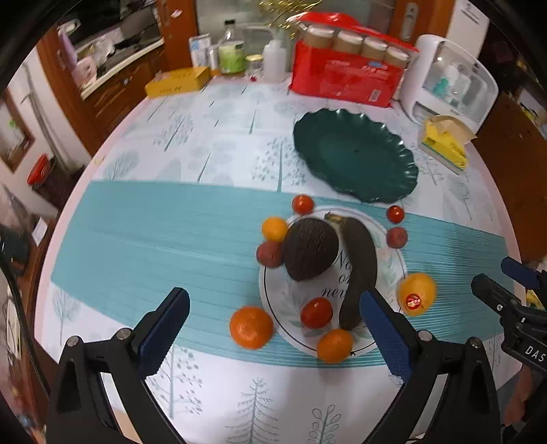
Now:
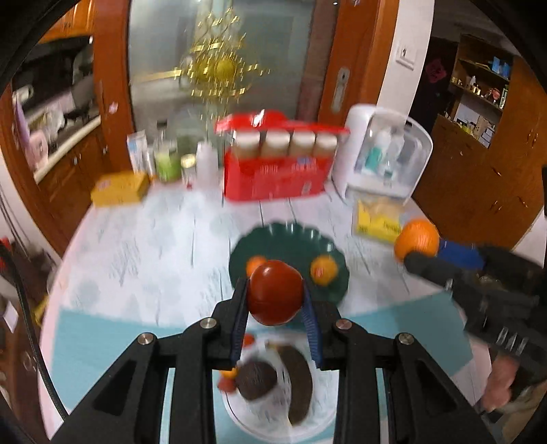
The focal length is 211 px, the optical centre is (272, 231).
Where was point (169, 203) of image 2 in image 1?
[230, 90]
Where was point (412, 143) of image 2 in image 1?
[479, 82]
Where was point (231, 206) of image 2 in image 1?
[298, 96]
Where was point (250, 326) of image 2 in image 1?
[309, 194]
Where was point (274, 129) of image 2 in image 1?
[347, 30]
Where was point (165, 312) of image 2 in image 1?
[210, 172]
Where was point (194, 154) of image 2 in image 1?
[260, 53]
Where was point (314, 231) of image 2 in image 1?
[384, 124]
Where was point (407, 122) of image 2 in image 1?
[475, 64]
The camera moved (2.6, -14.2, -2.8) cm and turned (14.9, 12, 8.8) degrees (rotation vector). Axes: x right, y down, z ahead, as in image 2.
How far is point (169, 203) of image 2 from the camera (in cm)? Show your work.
In image 1: (230, 90)
Lens distortion: too large to triangulate
Depth by eye ≈ 52.1 cm
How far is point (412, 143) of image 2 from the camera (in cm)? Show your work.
In image 1: (479, 82)
Lens distortion: too large to triangulate
Depth by eye ≈ 47.4 cm
